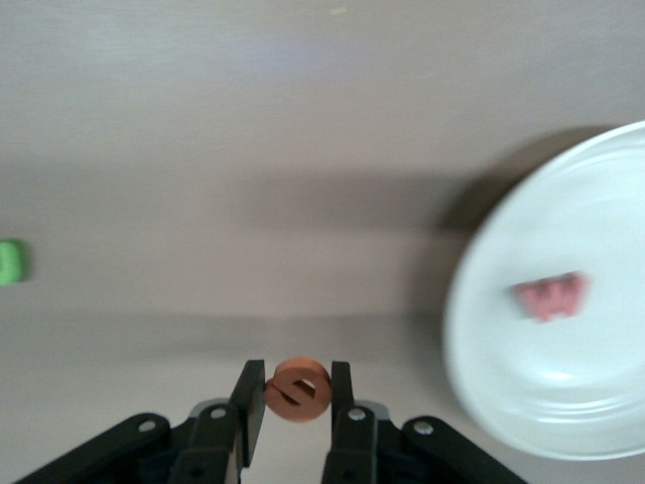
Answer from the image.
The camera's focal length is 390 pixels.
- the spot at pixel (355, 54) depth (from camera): 0.181 meters
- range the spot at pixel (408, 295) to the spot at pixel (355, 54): 0.129 meters
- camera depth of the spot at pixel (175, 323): 0.220 meters
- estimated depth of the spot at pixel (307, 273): 0.214 meters
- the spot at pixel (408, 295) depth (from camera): 0.221 meters
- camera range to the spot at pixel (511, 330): 0.224 meters
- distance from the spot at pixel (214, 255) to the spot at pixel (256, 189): 0.043 meters
